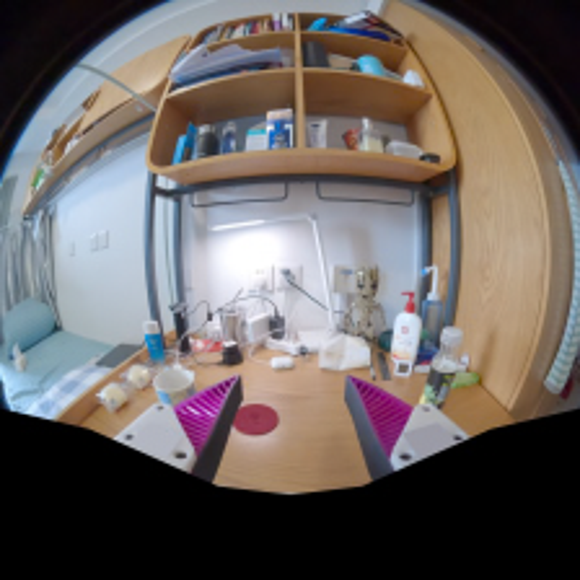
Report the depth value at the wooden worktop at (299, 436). 328mm from the camera.
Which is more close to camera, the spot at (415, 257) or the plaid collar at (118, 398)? I'd need a view that shows the plaid collar, and this one doesn't.
